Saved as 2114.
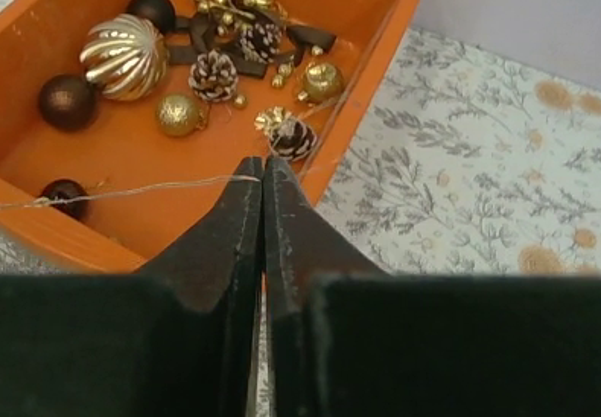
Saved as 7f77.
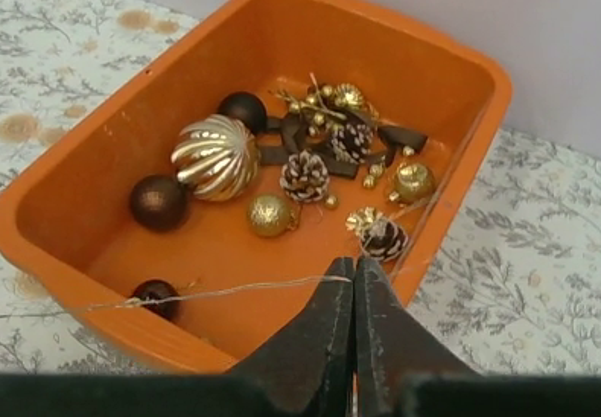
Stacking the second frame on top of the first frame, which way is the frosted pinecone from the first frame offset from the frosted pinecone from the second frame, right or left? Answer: left
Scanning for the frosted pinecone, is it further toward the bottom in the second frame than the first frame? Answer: yes
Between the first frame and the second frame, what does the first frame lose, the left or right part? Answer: left
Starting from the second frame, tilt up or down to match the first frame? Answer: down
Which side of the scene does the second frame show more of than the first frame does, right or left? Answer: left
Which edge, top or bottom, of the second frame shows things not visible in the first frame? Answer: top
